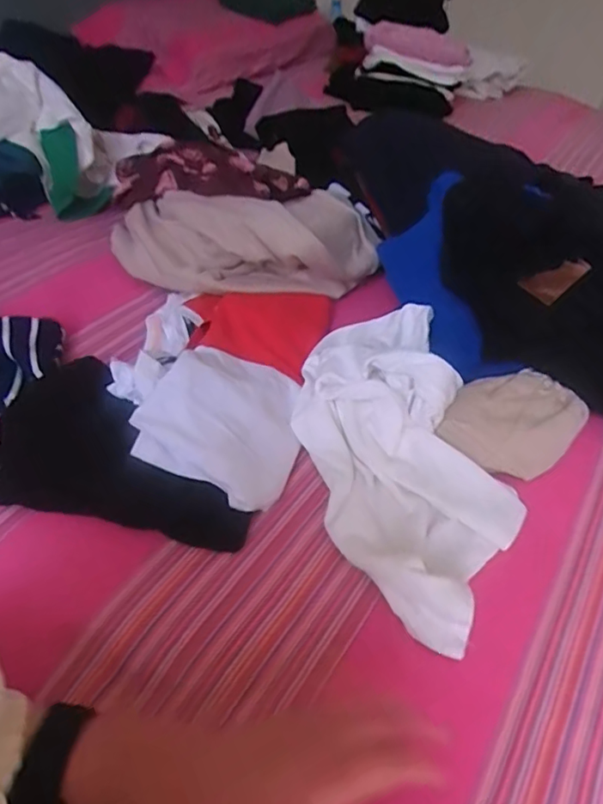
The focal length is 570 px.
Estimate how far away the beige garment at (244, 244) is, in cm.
79.7
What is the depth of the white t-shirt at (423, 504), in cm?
55.6
